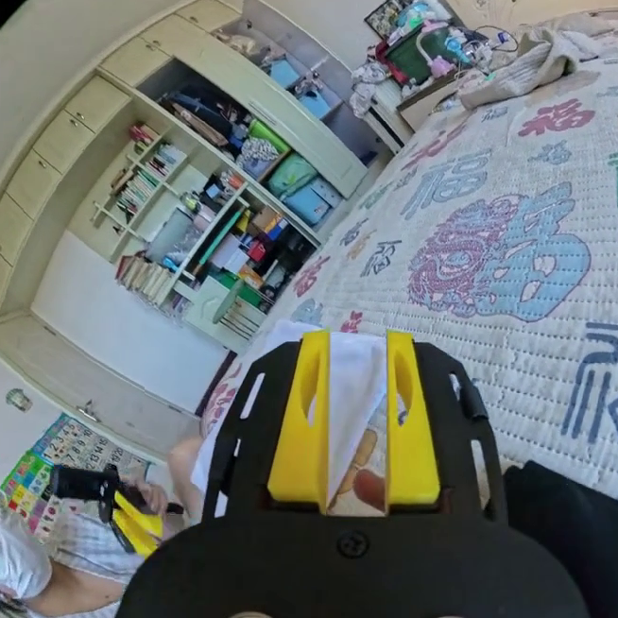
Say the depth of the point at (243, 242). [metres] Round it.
About 2.35 metres.
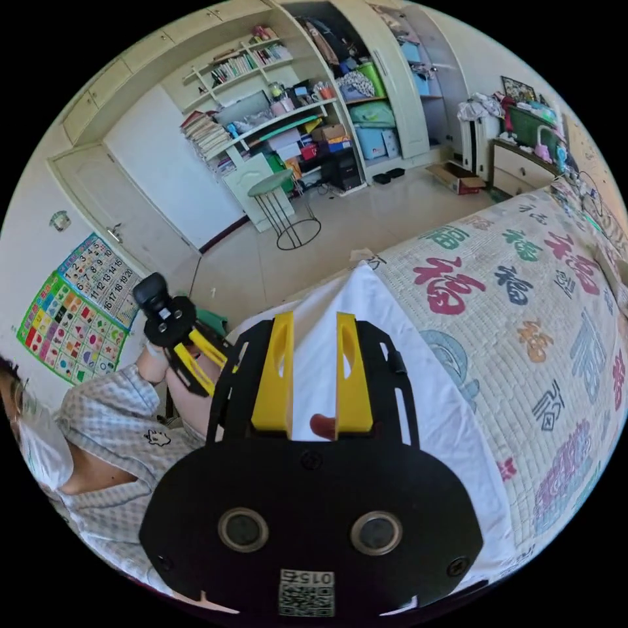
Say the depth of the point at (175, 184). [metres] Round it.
About 1.29 metres.
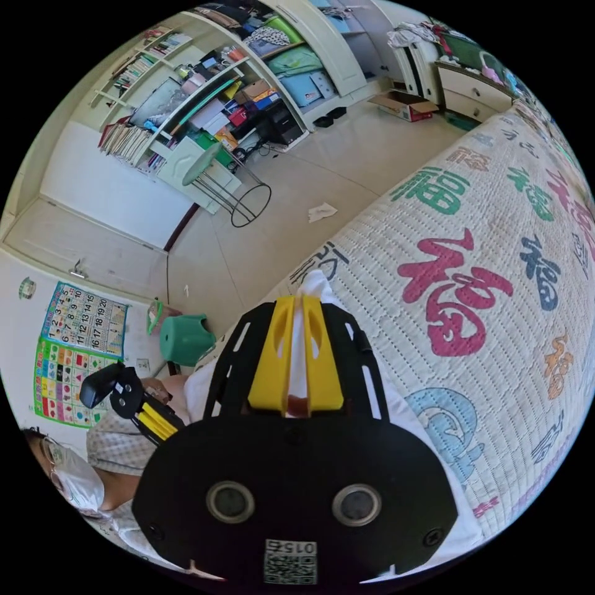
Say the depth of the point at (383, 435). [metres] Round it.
About 0.04 metres.
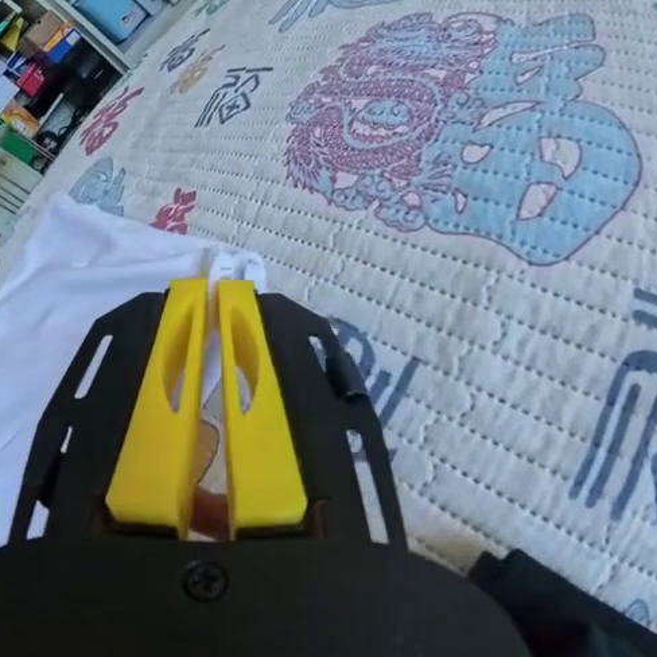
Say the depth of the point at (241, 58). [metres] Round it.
About 0.29 metres.
